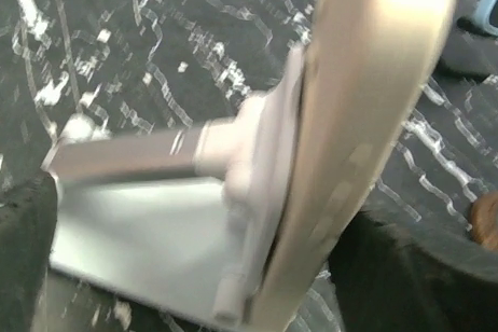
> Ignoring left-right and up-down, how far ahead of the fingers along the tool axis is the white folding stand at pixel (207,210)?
Close to 21 mm.
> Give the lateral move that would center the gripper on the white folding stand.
For the white folding stand: 8 mm right.
